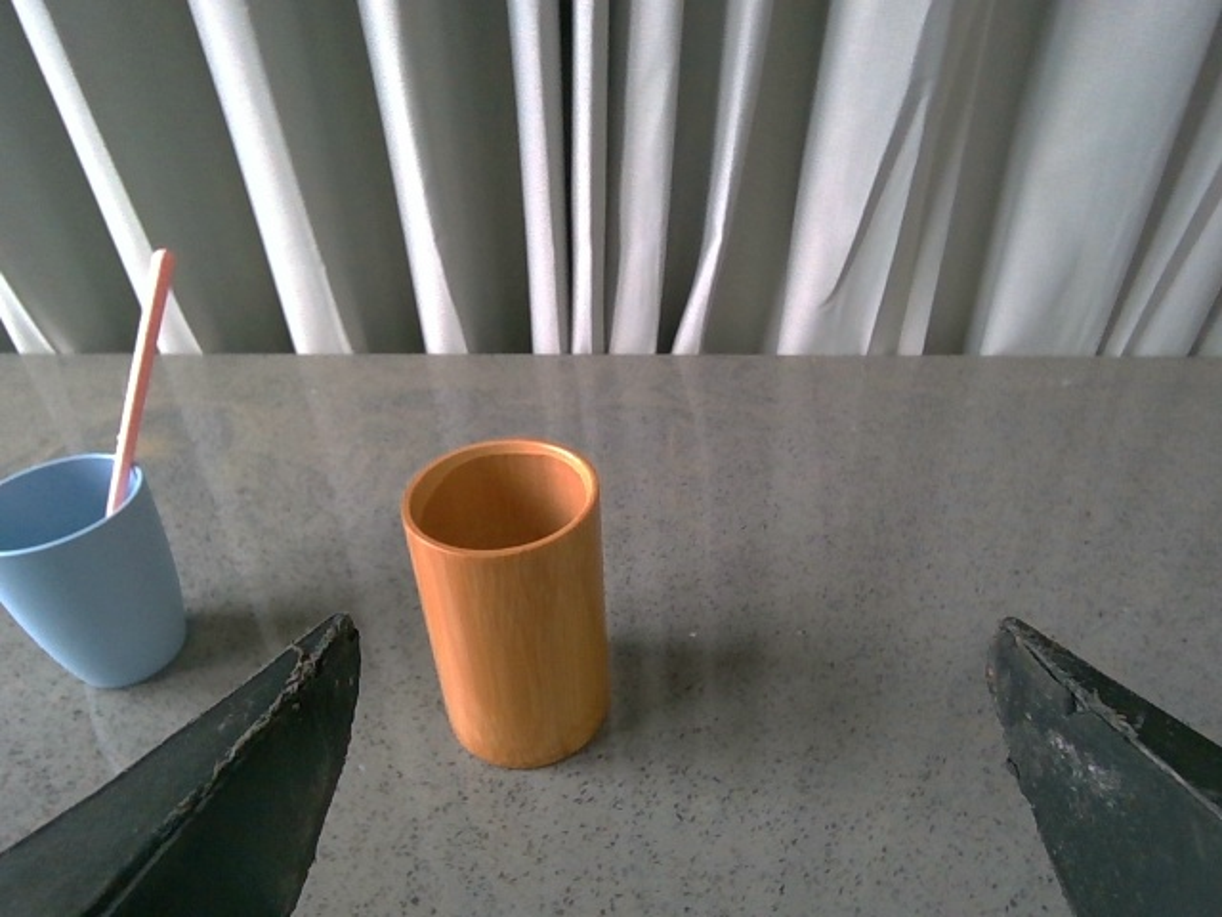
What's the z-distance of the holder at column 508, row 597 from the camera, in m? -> About 0.289m from the camera.
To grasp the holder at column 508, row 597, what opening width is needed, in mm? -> Approximately 75mm.
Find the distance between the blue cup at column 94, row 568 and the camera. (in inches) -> Depth: 13.5in.
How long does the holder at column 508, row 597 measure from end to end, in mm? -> It comes to about 148mm.
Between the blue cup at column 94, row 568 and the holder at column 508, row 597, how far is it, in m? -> I'd say 0.204m.
